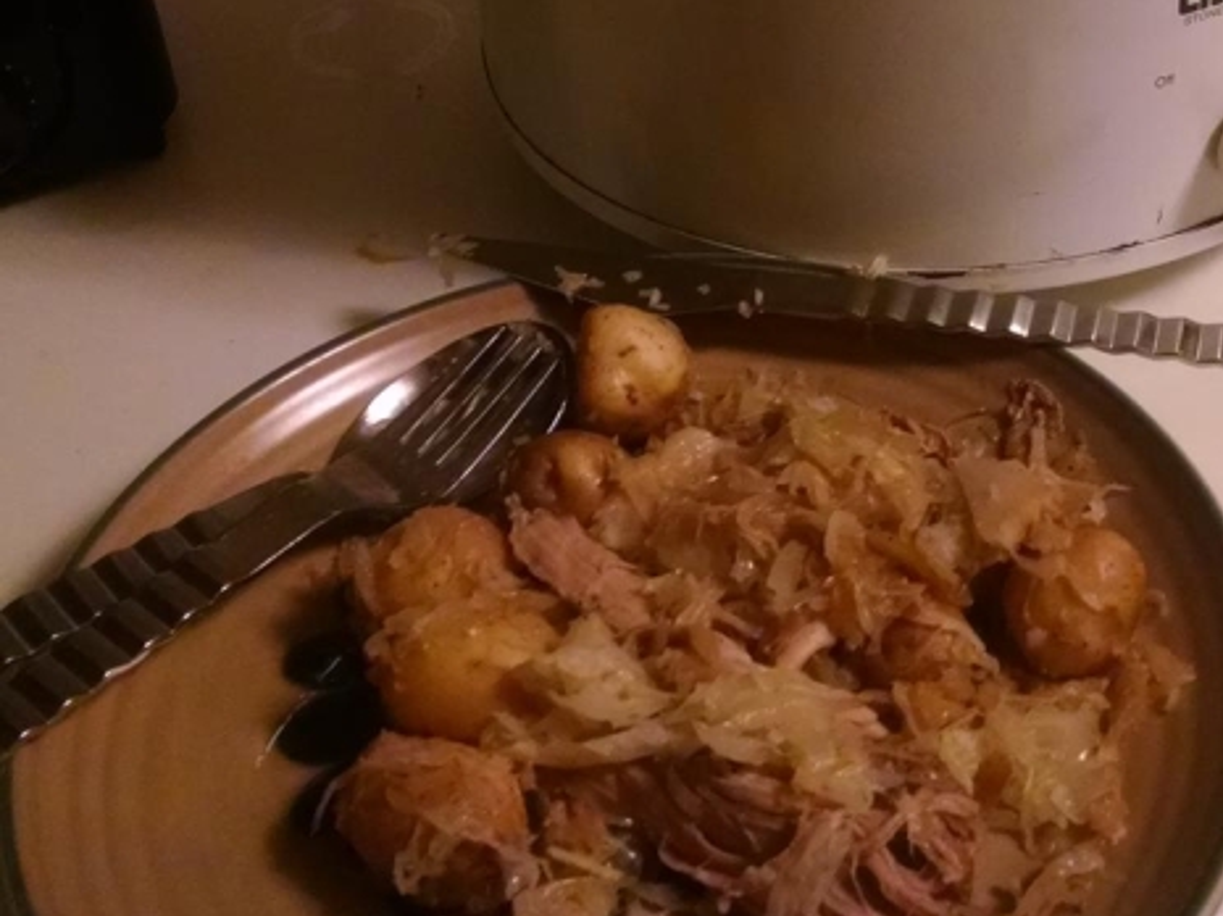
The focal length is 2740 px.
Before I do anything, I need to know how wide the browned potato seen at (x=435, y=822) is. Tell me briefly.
Approximately 42 mm.

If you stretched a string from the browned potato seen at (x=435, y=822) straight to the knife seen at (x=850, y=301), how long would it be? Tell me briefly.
Around 193 mm, point to point.

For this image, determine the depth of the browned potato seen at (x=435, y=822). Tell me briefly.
It's 592 mm away.

